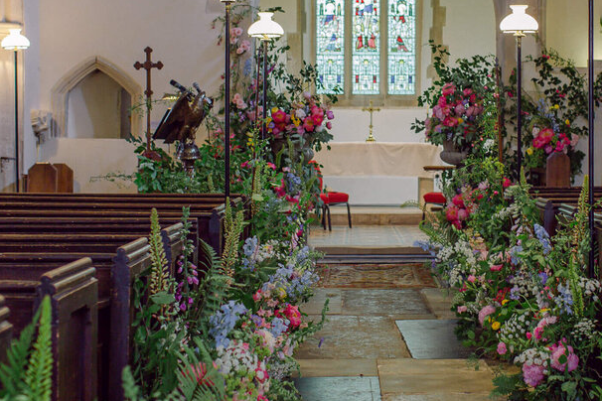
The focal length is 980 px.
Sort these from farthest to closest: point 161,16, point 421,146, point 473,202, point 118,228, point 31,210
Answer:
point 421,146
point 161,16
point 473,202
point 31,210
point 118,228

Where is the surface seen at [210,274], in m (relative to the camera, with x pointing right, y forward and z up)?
(-0.26, 2.91, -0.21)

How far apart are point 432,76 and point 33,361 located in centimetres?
1156

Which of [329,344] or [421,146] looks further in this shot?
[421,146]

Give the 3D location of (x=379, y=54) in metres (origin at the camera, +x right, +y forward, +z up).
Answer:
(1.06, 13.02, 1.97)

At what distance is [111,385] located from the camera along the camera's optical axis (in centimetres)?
235

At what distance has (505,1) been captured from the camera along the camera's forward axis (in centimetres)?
861

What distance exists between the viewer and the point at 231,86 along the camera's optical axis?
8.21 m

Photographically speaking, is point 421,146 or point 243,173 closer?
point 243,173

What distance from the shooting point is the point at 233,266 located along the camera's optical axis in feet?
11.1

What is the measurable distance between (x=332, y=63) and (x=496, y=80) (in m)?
5.10

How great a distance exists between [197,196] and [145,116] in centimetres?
453

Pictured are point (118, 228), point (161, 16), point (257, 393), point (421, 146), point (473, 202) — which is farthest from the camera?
point (421, 146)

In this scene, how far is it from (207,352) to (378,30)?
10944 millimetres

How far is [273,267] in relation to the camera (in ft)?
12.3

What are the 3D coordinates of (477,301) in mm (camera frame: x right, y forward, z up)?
(847, 4698, -483)

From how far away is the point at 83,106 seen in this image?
953cm

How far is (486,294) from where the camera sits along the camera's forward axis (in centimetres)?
463

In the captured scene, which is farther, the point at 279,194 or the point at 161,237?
the point at 279,194

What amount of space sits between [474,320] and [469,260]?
1.32 ft

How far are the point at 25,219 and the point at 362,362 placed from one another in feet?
5.58

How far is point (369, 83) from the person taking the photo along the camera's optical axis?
13.1 meters

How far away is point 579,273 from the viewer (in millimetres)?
3619
